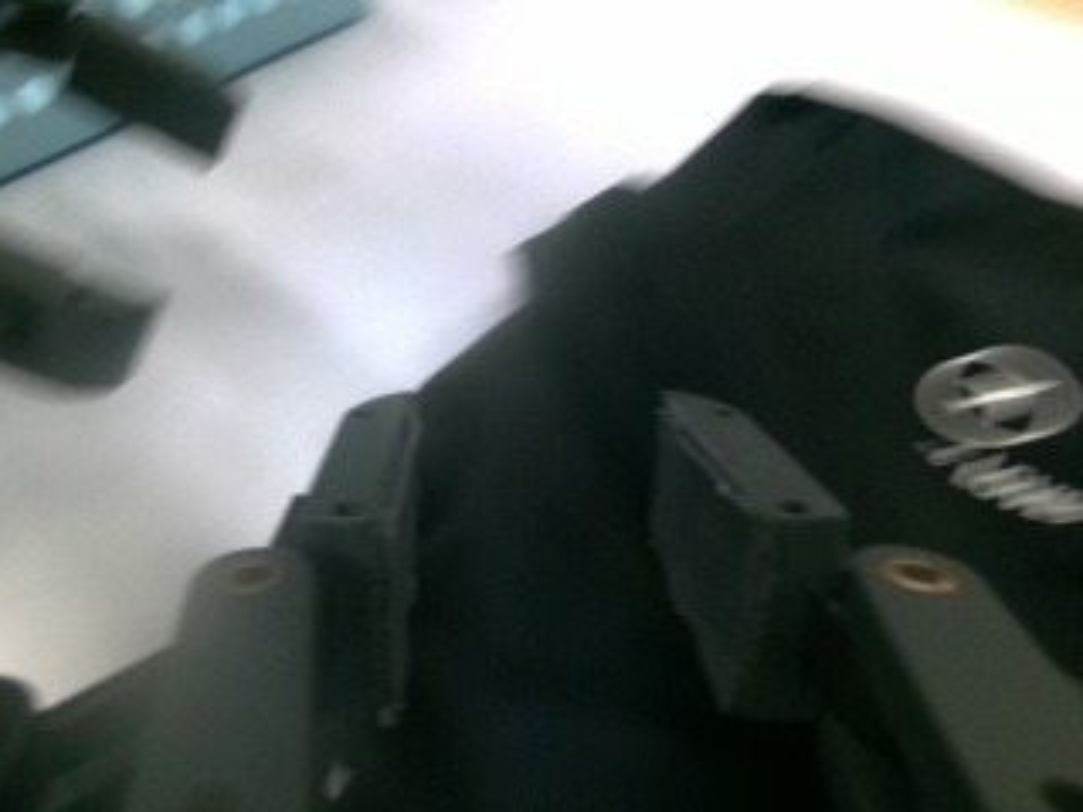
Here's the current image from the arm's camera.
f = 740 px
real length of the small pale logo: 0.037 m
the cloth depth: 0.186 m
